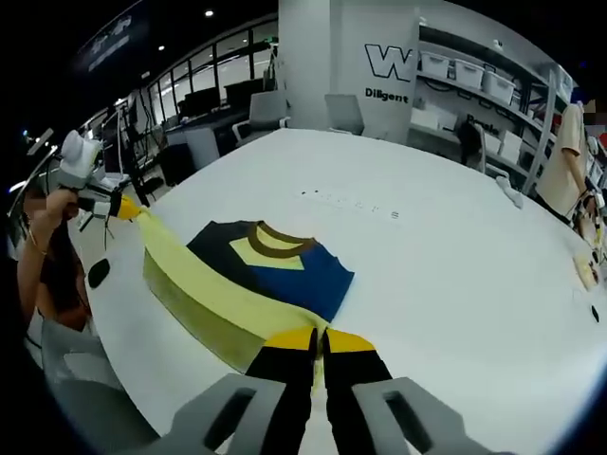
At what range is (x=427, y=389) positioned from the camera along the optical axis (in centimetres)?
17.3

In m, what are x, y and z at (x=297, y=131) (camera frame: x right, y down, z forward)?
(-0.095, -0.569, 0.958)

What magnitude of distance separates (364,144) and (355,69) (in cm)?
191.3

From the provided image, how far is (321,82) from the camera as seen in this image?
1813mm

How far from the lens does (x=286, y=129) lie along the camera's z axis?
1004 millimetres

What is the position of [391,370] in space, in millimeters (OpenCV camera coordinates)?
(97, 170, 202)

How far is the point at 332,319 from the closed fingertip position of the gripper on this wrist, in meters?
0.143

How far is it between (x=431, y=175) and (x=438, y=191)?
0.106 metres

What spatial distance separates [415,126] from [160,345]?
2096 mm

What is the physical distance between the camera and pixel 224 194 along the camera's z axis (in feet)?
1.662

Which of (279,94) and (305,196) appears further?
(279,94)

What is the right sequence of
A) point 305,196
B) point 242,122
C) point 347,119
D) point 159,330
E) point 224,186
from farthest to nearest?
point 242,122 > point 347,119 > point 224,186 > point 305,196 > point 159,330

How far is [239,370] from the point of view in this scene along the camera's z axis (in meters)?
0.194

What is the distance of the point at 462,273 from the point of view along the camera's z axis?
302mm

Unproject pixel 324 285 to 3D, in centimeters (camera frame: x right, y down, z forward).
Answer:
(1.5, 7.3, 29.7)

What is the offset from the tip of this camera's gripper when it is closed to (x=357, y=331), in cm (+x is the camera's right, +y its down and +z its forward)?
(4.6, 7.2, 12.0)

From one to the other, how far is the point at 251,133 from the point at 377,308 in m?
2.296

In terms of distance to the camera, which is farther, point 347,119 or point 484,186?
point 347,119

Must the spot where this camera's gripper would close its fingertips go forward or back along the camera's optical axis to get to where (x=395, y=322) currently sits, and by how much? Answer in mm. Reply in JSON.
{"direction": "forward", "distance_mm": 124}

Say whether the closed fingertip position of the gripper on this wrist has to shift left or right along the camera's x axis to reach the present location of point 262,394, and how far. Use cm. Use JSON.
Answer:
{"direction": "left", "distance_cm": 2.9}

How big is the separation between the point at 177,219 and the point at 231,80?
3.906 m

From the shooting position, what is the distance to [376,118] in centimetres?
209.0

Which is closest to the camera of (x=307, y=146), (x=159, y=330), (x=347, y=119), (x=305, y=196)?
(x=159, y=330)

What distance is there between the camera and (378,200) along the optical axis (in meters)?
0.466

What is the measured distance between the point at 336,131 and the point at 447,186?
1.368 metres

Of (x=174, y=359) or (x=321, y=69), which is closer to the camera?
(x=174, y=359)

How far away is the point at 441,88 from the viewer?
1459mm
